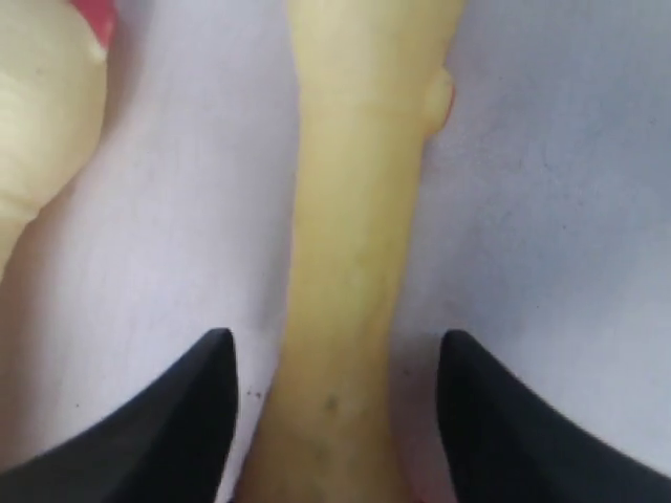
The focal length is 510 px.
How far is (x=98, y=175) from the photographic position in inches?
5.88

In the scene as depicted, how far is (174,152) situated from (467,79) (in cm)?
8.4

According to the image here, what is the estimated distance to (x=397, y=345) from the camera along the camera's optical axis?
13.5 centimetres

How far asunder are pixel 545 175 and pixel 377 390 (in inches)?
2.97

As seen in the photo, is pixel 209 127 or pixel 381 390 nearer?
pixel 381 390

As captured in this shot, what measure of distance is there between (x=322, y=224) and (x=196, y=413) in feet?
0.132

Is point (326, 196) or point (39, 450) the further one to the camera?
point (39, 450)

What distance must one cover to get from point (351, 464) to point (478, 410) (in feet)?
0.078

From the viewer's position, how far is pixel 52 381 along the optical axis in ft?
0.477

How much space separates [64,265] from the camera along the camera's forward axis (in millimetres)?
148

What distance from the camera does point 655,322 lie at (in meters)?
0.129

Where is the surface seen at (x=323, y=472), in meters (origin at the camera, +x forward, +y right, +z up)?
(0.087, -0.002, -0.041)

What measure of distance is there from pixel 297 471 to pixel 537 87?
110mm

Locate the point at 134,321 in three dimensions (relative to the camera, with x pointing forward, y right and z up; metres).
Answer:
(0.144, -0.055, -0.026)

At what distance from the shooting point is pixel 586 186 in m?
0.134

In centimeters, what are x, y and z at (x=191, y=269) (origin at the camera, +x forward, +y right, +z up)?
(14.4, -4.0, -1.2)

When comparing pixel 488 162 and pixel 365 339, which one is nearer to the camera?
pixel 365 339

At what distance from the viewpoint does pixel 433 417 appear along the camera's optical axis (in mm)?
133

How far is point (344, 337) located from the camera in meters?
0.094

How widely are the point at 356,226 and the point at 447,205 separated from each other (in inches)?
1.84

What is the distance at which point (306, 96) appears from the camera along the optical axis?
105 mm
